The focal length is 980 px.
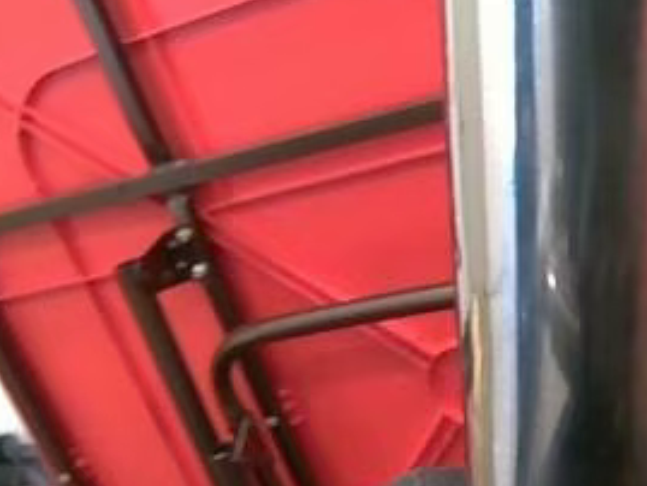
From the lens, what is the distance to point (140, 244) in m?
0.806

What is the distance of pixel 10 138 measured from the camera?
819mm

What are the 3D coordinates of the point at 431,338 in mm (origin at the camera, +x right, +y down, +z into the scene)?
(80, 70, 716)

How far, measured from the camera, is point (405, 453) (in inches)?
30.59

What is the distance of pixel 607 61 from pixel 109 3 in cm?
68.2

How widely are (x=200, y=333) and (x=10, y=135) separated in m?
0.217

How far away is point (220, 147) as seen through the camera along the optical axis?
0.728 meters

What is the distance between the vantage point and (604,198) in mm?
74

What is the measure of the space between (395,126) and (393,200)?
56 millimetres

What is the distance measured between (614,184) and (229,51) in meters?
0.634

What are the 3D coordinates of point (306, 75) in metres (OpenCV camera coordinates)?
(-0.009, -0.111, 0.672)

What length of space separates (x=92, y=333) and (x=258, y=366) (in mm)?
170

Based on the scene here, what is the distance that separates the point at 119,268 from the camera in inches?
29.16

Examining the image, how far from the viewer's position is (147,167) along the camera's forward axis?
2.503ft

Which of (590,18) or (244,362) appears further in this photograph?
(244,362)

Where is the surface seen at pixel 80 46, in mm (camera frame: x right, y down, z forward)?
(-170, -139, 744)

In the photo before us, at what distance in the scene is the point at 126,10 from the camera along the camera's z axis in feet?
2.340

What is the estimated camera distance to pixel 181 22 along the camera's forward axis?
0.697 m

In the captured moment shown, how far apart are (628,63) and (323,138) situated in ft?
2.017
